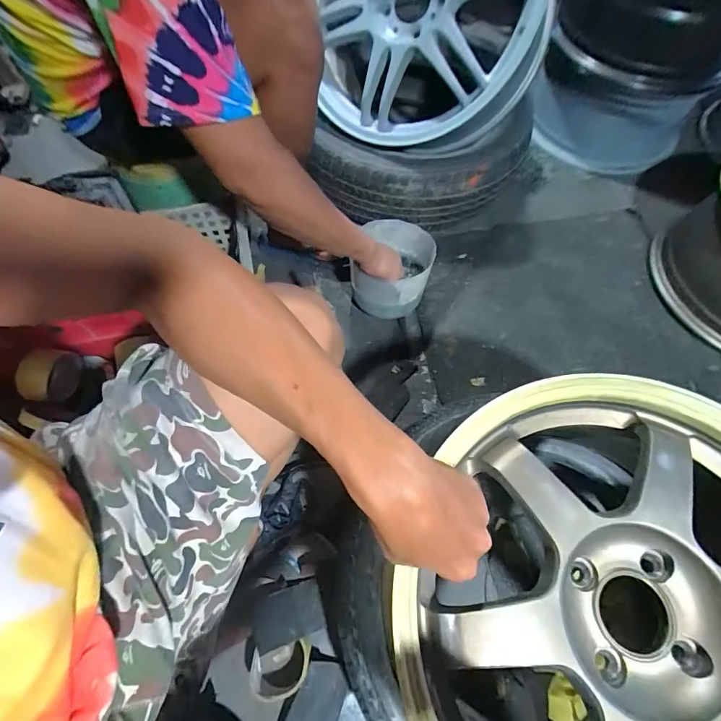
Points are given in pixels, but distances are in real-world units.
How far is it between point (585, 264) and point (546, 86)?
44.9 centimetres

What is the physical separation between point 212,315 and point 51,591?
0.634 feet

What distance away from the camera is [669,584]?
14.68 inches

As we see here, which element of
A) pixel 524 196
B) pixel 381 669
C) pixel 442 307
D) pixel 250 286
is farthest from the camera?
pixel 524 196

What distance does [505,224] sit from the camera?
37.69 inches

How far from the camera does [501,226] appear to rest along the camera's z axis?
0.949 metres

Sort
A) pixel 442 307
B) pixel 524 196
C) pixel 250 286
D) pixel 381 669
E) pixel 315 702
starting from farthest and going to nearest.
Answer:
pixel 524 196 → pixel 442 307 → pixel 315 702 → pixel 381 669 → pixel 250 286

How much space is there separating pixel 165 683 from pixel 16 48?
0.783m

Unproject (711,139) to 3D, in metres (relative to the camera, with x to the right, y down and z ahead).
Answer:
(0.997, -0.627, 1.142)

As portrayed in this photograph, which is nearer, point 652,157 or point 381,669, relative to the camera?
point 381,669

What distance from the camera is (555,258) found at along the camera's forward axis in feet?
2.992

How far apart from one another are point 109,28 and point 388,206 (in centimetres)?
56.3

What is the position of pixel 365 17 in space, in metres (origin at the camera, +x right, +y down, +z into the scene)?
(0.009, -0.637, 0.746)

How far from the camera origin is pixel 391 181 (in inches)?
31.44

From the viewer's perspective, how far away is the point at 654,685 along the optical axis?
1.082ft

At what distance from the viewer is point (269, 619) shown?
57.9cm

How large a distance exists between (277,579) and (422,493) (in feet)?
1.641

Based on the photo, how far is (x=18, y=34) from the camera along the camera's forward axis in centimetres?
52.0

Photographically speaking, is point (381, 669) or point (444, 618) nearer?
point (444, 618)

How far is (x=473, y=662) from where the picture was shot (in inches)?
12.86

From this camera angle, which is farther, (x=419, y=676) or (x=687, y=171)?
(x=687, y=171)

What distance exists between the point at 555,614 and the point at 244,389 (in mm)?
321

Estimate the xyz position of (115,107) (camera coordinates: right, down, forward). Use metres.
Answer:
(-0.374, -0.387, 0.614)
